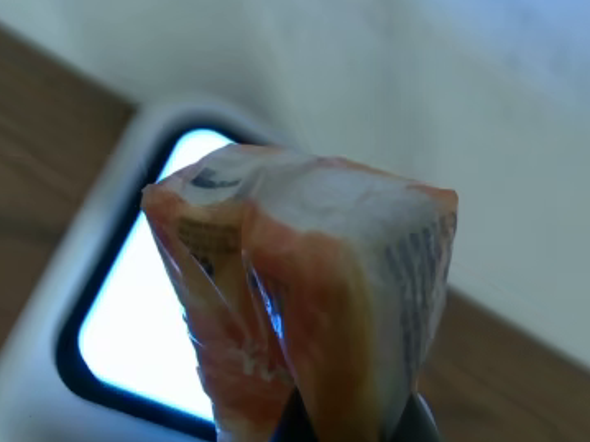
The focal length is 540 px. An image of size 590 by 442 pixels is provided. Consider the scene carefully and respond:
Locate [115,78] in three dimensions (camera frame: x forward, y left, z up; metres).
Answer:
(0.231, 0.074, 0.059)

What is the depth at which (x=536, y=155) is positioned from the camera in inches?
9.25

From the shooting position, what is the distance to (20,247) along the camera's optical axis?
0.682ft

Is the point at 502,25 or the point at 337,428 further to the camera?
the point at 502,25

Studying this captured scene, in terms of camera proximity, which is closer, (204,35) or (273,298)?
(273,298)

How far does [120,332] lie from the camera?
139mm

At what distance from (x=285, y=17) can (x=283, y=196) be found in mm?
124

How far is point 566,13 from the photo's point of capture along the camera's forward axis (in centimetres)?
19.2

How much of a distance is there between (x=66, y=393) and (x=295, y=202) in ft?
0.27

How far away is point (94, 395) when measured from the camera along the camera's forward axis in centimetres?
13.4

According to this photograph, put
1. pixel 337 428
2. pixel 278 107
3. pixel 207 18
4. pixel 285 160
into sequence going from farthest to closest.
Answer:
pixel 278 107, pixel 207 18, pixel 285 160, pixel 337 428

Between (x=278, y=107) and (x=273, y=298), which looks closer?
(x=273, y=298)

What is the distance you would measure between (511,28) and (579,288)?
172 millimetres

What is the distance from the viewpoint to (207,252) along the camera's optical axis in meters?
0.09

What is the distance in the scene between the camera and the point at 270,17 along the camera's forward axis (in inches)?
7.58

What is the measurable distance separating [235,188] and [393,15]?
12.6 cm

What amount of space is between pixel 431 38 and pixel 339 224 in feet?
0.48

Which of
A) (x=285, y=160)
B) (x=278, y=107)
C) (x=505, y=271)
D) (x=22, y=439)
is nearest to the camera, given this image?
(x=285, y=160)

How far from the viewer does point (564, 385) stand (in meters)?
0.33

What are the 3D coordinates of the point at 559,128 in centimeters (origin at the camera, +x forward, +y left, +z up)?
(22.5, -11.6, 4.0)

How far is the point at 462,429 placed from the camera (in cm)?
27.5

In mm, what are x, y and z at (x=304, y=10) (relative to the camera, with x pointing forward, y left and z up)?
(190, -4, 74)

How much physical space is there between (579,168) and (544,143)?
0.081 ft
